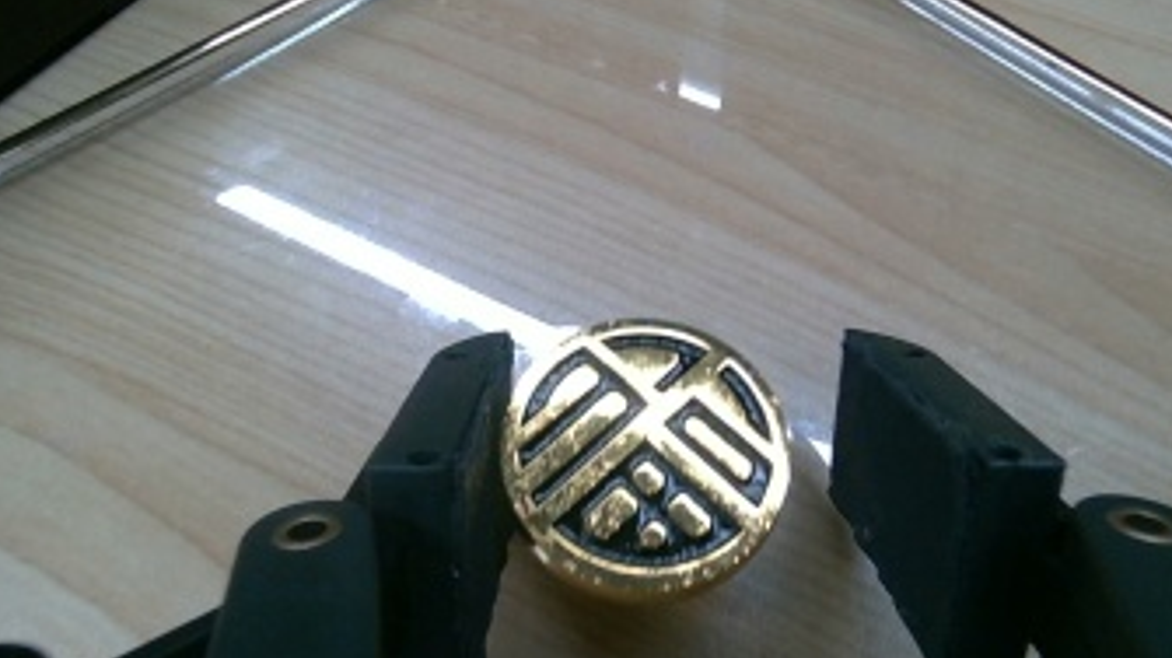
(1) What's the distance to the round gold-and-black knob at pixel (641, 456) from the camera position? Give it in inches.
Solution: 3.1 in
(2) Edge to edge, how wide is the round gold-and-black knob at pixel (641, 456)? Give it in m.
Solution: 0.030 m
